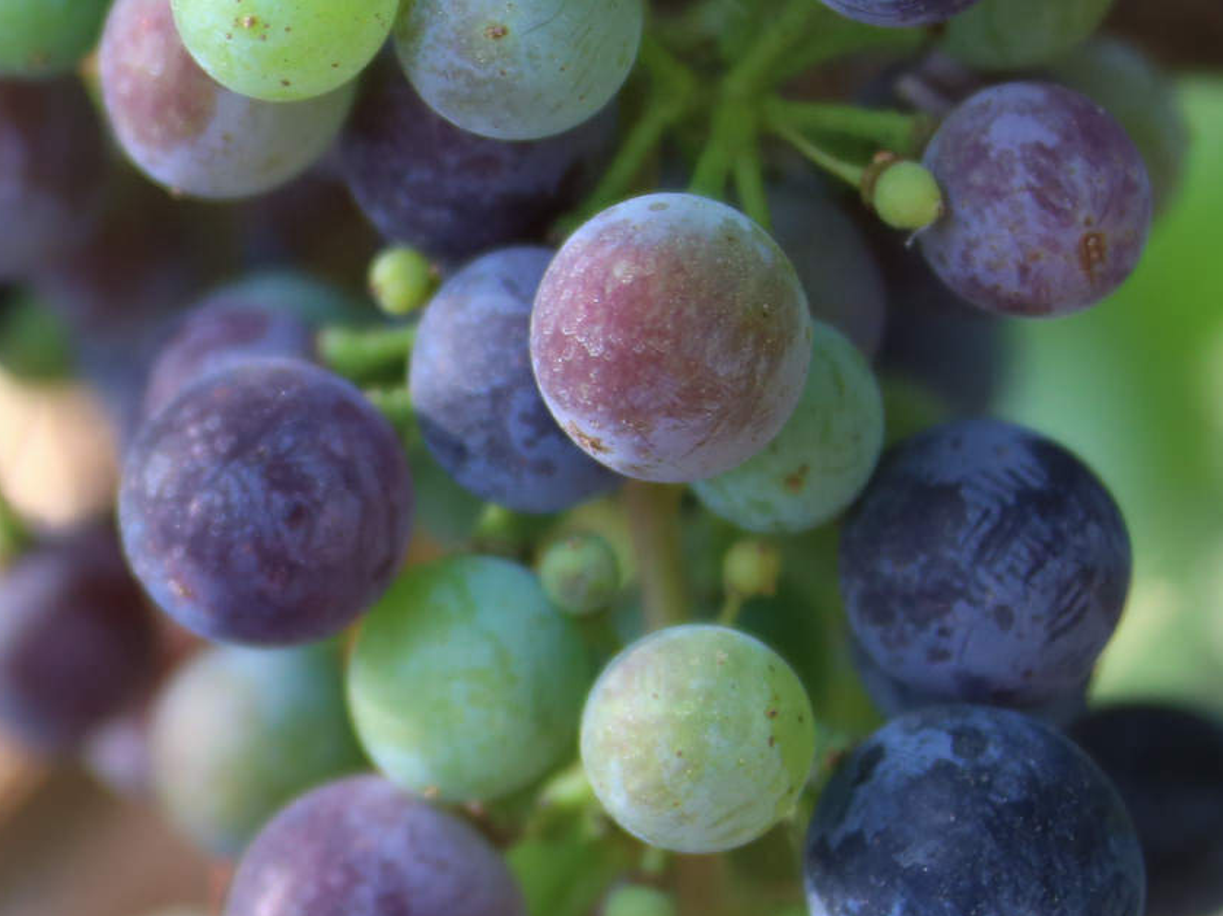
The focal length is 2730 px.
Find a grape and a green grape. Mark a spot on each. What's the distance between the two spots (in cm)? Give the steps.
Grape: at (985, 565), depth ≈ 13.1 cm
Green grape: at (521, 29), depth ≈ 12.6 cm
Gap in the image plane ≈ 3.4 cm
Depth gap = 13.1 - 12.6 = 0.5 cm
Straight-line distance = √(gap in the image plane² + depth gap²) = √(3.4² + 0.5²) = 3.4 cm
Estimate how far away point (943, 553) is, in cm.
13.2
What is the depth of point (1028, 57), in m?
0.141
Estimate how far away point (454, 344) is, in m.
0.134
